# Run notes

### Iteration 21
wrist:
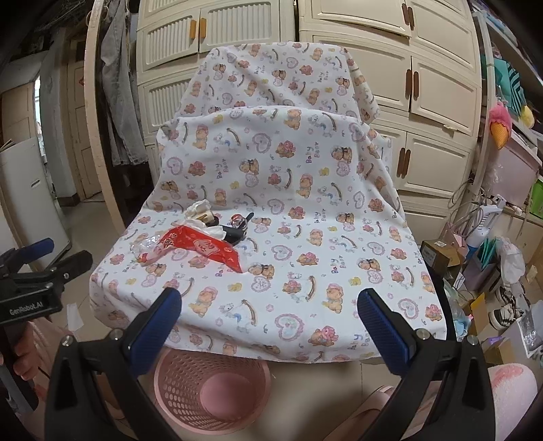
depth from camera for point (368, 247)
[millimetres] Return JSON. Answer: {"value_mm": 332}
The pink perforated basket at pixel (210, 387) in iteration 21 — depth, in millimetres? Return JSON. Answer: {"value_mm": 455}
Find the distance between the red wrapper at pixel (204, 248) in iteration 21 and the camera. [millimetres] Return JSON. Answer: {"value_mm": 300}

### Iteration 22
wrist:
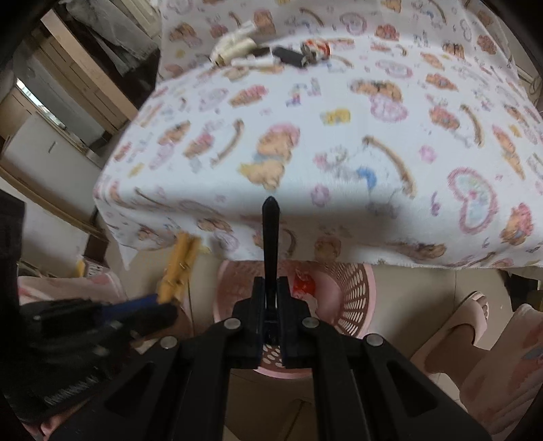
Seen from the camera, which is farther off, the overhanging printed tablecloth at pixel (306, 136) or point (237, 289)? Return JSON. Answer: {"value": "point (237, 289)"}
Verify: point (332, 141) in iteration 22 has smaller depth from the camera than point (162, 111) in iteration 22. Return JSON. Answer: {"value": true}

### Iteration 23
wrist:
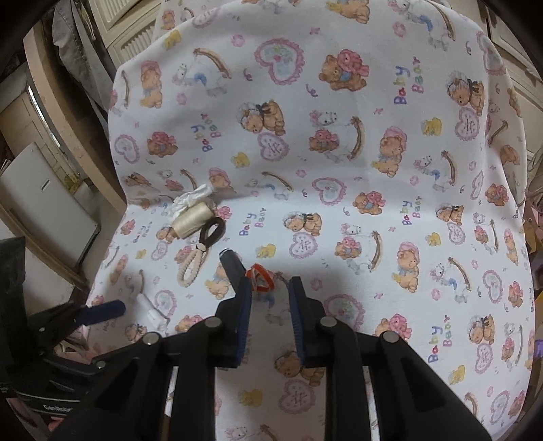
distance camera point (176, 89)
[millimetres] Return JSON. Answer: {"value_mm": 127}
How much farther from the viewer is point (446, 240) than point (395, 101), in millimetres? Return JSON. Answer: {"value_mm": 46}
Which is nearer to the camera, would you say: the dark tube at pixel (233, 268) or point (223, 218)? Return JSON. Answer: {"value": "dark tube at pixel (233, 268)"}
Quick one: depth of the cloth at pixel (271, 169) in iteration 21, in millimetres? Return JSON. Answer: {"value_mm": 358}
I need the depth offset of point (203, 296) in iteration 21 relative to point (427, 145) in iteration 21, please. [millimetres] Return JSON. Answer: {"value_mm": -297}

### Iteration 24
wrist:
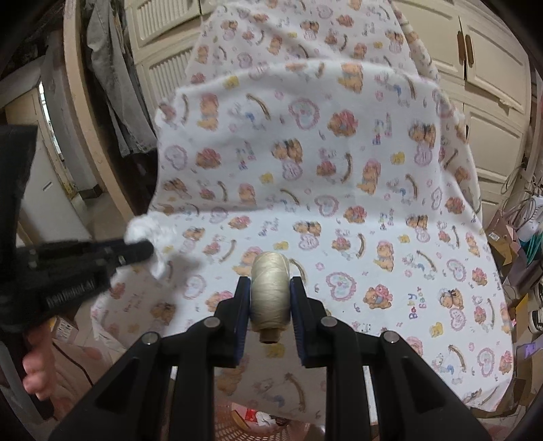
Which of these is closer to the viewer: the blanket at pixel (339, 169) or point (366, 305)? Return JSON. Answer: {"value": "point (366, 305)"}
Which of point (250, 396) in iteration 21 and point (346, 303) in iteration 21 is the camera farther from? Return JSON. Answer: {"value": "point (250, 396) in iteration 21"}
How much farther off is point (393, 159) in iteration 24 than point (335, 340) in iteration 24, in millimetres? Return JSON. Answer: {"value_mm": 139}
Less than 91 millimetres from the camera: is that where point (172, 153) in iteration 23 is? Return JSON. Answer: {"value": false}
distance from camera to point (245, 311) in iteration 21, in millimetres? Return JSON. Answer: {"value_mm": 235}
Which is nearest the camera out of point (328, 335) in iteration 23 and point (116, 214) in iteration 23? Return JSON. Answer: {"value": "point (328, 335) in iteration 23"}
